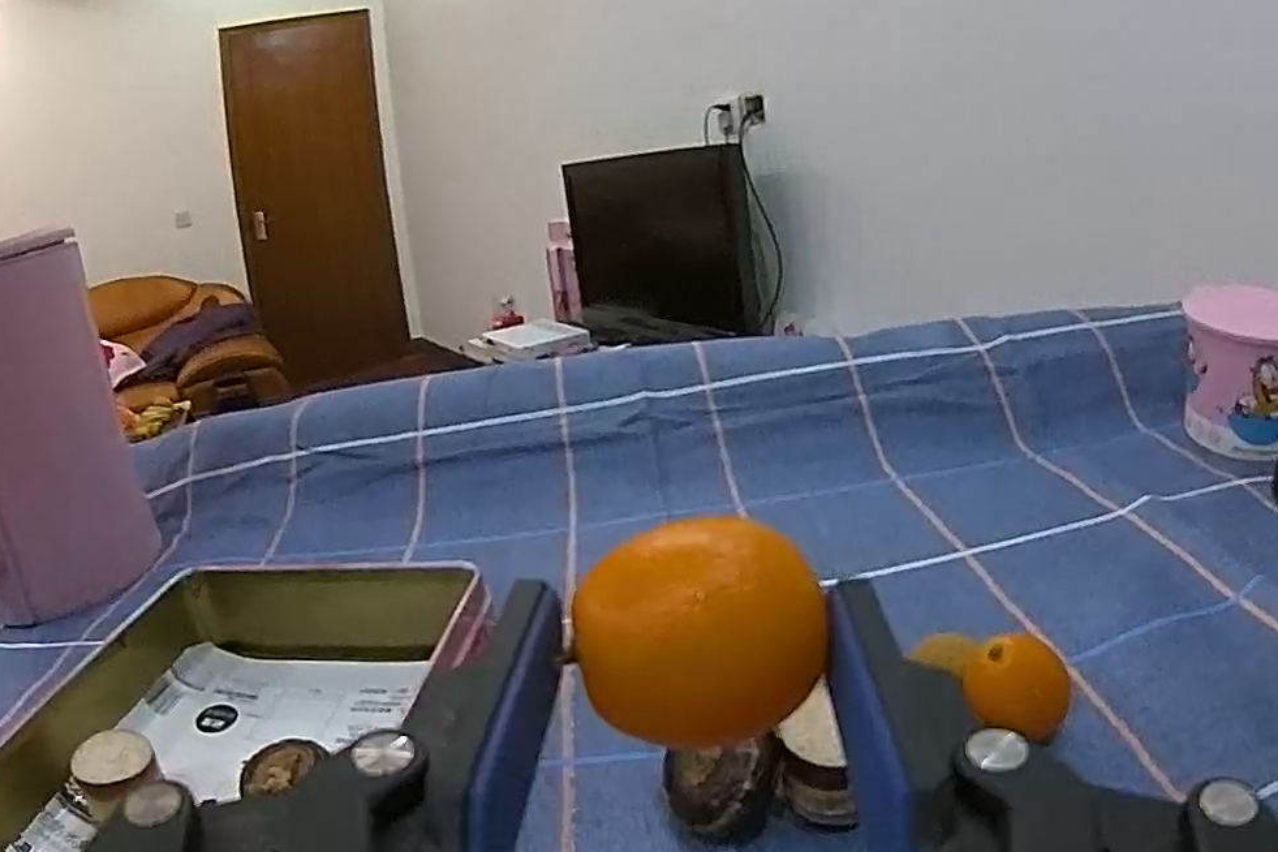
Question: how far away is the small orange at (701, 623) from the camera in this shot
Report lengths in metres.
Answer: 0.10 m

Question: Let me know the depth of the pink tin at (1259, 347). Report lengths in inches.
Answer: 14 in

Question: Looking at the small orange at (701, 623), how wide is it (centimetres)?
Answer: 4 cm

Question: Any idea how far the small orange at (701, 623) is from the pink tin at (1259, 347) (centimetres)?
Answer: 41 cm

